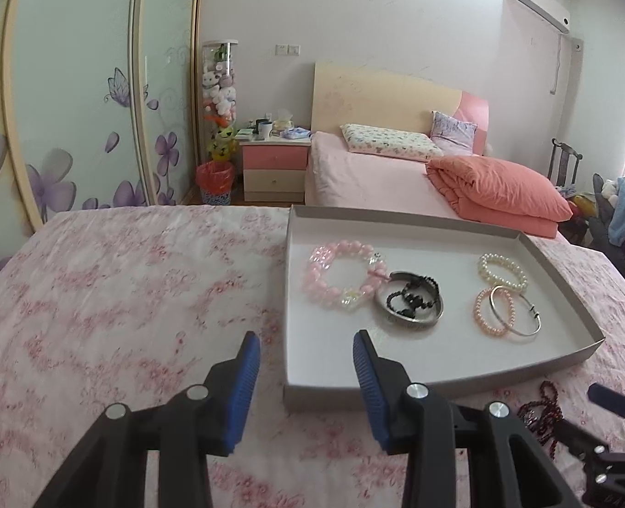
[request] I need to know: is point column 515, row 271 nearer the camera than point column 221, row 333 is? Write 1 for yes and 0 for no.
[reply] 0
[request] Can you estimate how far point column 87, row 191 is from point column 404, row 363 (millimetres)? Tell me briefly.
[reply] Best guess: 1176 mm.
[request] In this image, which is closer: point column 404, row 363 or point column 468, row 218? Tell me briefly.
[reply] Going with point column 404, row 363.
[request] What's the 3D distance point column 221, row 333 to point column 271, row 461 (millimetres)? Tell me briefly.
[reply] roughly 103 mm
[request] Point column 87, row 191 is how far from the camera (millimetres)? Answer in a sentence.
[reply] The camera is 818 mm from point column 87, row 191.
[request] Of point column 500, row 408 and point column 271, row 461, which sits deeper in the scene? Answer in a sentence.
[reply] That would be point column 271, row 461.
